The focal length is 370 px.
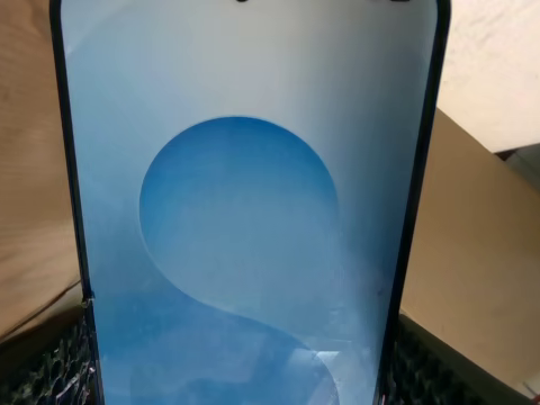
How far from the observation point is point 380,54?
0.071m

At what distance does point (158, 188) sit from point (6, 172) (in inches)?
7.74

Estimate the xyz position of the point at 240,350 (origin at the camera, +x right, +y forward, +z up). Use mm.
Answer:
(-8, 91, -37)

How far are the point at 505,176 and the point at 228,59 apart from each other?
969mm

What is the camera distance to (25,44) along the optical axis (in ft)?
0.533

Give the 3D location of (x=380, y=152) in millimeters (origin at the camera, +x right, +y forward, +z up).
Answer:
(23, 77, 10)

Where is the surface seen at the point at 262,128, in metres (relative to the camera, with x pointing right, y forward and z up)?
(-0.002, 0.075, 0.015)

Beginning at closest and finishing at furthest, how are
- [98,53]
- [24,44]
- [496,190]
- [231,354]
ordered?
[98,53] → [231,354] → [24,44] → [496,190]

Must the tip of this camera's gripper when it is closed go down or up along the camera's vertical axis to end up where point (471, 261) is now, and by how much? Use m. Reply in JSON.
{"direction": "down", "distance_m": 0.104}

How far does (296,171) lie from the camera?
78 mm

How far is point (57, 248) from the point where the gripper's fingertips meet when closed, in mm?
326

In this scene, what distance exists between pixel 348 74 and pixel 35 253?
0.351 metres

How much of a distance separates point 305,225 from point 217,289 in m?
0.026

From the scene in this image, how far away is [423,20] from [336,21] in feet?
0.052

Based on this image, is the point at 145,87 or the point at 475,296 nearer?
the point at 145,87

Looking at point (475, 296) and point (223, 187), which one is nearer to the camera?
point (223, 187)

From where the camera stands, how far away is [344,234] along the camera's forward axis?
8.2 centimetres

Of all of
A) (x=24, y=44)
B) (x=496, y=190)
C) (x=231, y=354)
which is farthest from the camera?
(x=496, y=190)

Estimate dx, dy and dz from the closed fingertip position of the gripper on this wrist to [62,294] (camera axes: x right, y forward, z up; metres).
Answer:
(-0.268, 0.369, -0.088)

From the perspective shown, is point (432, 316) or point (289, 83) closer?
point (289, 83)

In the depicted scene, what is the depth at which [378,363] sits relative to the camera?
9.1 cm

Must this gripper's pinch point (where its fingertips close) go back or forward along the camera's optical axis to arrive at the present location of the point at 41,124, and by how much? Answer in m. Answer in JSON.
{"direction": "forward", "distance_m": 0.114}

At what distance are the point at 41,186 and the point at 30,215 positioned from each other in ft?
0.111

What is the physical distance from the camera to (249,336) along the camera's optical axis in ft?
0.295

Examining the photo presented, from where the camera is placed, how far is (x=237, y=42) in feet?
0.231

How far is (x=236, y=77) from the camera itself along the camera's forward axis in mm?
72

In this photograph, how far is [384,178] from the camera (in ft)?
0.258
